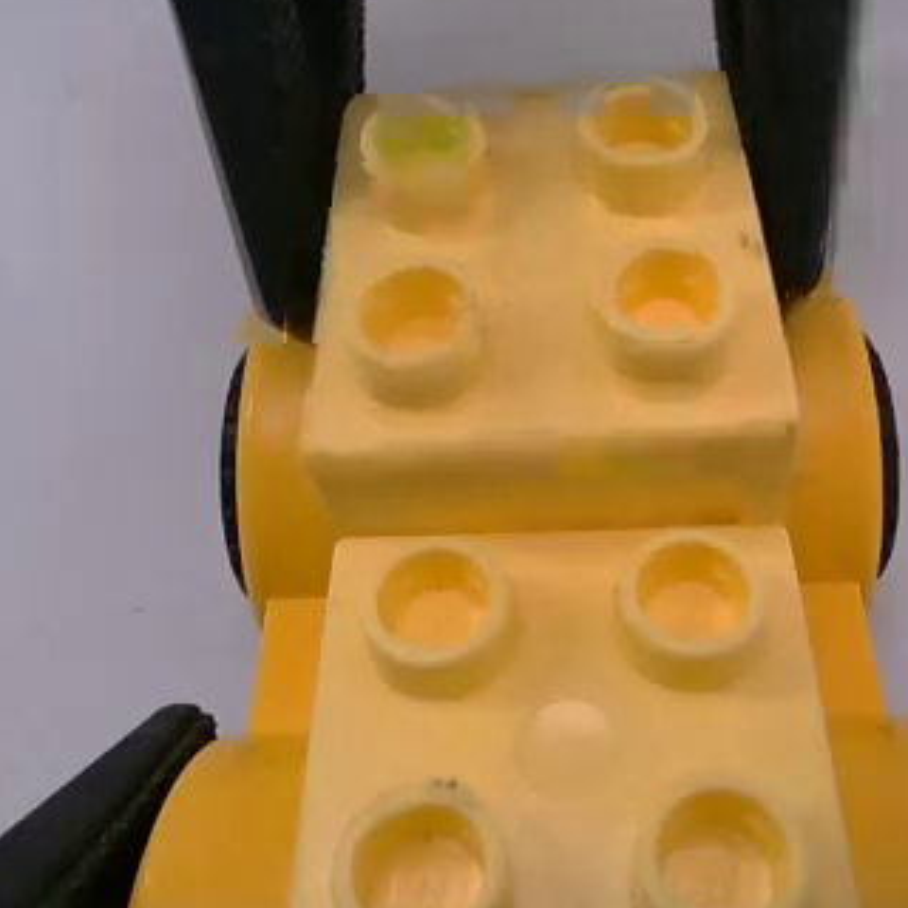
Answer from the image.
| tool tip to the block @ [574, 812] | 0.030 meters. |
